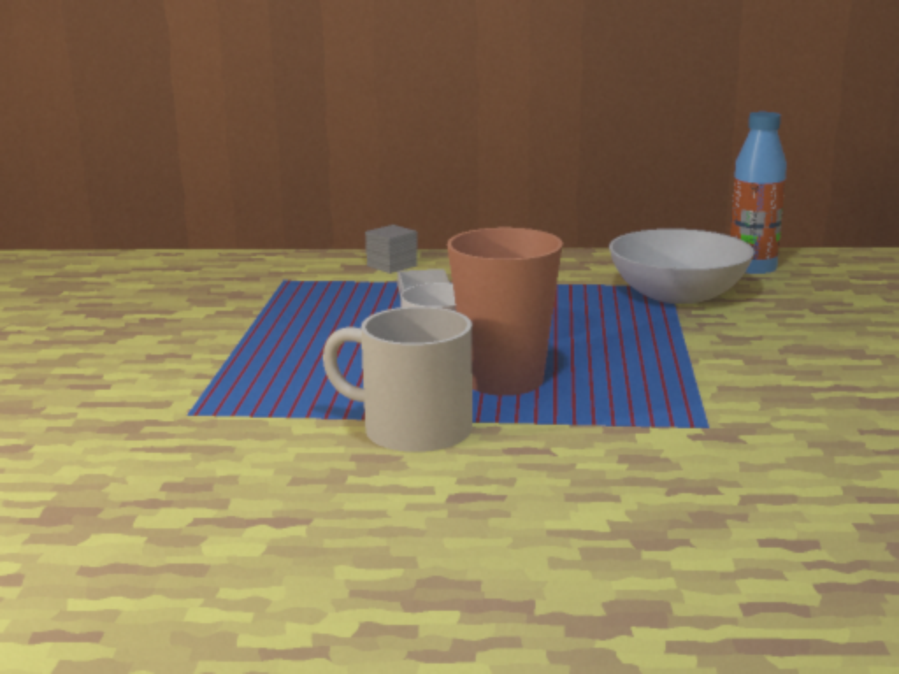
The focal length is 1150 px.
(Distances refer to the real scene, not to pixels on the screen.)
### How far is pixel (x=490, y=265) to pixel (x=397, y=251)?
35.7 cm.

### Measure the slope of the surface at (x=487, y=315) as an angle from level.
83 degrees.

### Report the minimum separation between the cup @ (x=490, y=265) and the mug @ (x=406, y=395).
3.0 cm.

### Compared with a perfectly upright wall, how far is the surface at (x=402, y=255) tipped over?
0 degrees.

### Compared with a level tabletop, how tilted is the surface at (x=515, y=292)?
83 degrees.

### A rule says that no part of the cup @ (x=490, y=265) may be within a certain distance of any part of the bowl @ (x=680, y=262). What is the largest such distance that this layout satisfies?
16.8 cm.

